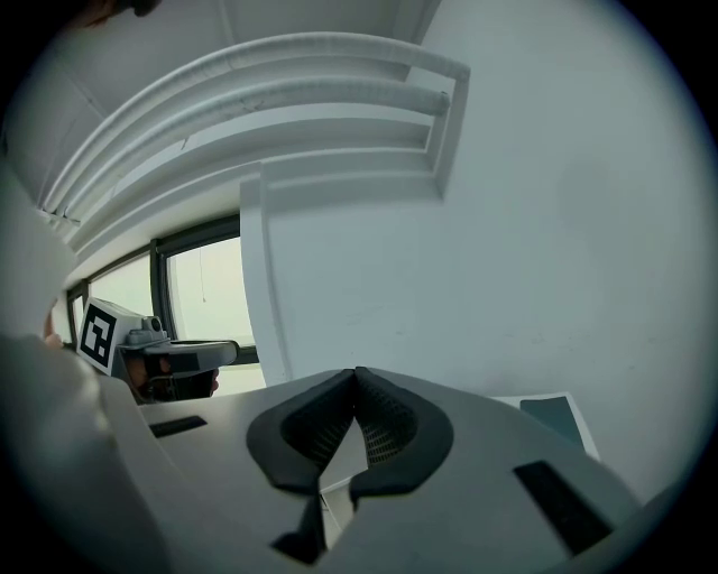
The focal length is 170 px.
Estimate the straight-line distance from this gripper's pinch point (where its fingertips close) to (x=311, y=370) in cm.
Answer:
71.9

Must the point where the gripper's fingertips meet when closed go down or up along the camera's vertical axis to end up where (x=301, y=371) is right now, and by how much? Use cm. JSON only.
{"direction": "down", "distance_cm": 34.7}

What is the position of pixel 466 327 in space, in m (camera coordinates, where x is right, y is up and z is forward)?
(0.568, -0.233, 0.789)

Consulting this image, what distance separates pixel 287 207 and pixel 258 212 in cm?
13.6

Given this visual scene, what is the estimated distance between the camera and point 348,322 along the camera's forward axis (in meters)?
0.743

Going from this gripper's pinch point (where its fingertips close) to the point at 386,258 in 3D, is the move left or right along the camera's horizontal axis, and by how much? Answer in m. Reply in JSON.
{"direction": "right", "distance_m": 0.140}

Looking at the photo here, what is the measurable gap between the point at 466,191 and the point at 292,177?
0.841 metres

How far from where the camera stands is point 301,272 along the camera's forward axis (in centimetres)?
72.2

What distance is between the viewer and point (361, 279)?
76.1cm

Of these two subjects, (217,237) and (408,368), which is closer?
(408,368)

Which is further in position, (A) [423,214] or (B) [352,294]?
(A) [423,214]

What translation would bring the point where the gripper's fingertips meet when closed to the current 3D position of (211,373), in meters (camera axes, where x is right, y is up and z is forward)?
(-0.175, -0.059, 0.050)

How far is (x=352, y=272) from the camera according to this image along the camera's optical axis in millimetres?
756

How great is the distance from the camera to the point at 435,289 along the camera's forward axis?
805mm

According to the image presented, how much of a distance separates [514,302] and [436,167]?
0.802m

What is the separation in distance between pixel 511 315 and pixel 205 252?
168.5 cm

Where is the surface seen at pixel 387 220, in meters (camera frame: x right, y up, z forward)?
(0.144, 0.311, 0.793)

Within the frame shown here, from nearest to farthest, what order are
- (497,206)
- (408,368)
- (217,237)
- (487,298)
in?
(497,206)
(487,298)
(408,368)
(217,237)

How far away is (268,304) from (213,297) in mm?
624

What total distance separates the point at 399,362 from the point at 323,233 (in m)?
0.705

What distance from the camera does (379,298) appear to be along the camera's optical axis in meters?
0.768

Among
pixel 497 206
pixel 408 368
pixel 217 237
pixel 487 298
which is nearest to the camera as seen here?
pixel 497 206

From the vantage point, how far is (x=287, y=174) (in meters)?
0.734

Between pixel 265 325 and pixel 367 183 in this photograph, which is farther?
pixel 367 183

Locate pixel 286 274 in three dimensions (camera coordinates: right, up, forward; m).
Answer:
(-0.314, 0.043, 0.712)

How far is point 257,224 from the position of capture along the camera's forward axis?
66.2 cm

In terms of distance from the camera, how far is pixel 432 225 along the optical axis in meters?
0.826
